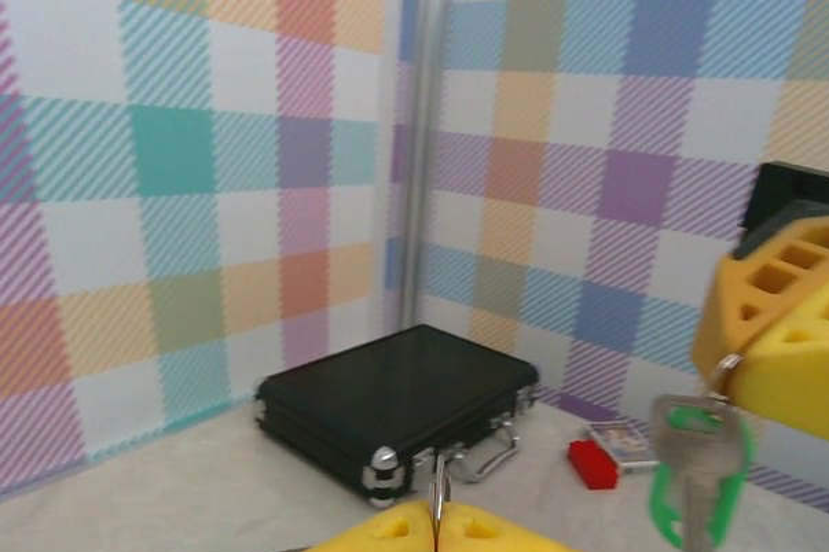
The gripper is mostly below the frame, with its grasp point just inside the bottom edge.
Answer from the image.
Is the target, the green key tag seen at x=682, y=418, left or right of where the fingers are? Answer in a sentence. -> To line up with the green key tag seen at x=682, y=418, the gripper must shift right.
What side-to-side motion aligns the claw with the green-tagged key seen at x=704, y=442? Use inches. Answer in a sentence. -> The lateral shift required before the jaws line up with the green-tagged key seen at x=704, y=442 is 2.7 inches right.
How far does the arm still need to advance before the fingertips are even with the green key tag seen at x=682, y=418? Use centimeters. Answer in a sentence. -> Along the gripper's pointing direction, the green key tag seen at x=682, y=418 lies ahead of the fingertips by 4.7 centimeters.
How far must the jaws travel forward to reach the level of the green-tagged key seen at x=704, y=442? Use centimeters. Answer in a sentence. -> The approach-axis offset between the TCP and the green-tagged key seen at x=704, y=442 is 4.1 centimeters.
